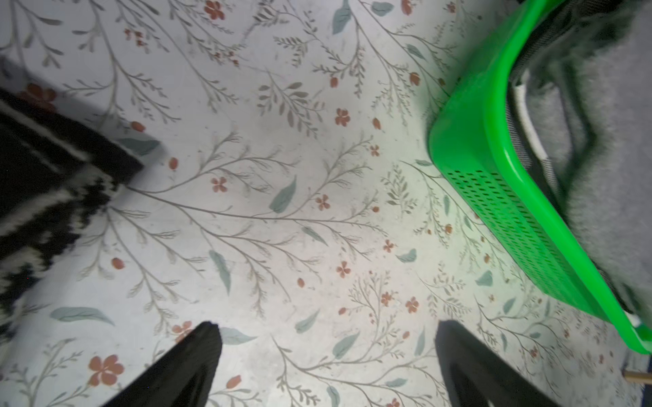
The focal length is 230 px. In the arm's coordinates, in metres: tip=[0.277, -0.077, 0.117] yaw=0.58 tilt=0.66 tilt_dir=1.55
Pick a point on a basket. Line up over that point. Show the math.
Basket: pixel (472, 149)
Going straight down, the gripper lands at: (275, 274)
Offset right in the picture ≈ 0.154 m
Offset up in the picture ≈ 0.098 m
Picture right, in the arm's axes = (cos(yaw), sin(yaw)) = (cos(0.58), sin(0.58)) = (0.836, 0.548)
Picture up, in the arm's axes = (-sin(yaw), cos(yaw)) = (-0.548, 0.836)
Move = offset right · picture right + offset up · picture up = 0.154 · (0.836, 0.548) + 0.098 · (-0.548, 0.836) = (0.075, 0.166) m
New position = tip + move = (0.277, -0.077) + (0.075, 0.166) = (0.352, 0.089) m
Distance to move = √(0.075² + 0.166²) = 0.182 m
Lined up before the move (within 0.02 m)? 0.182 ≥ 0.02, so no
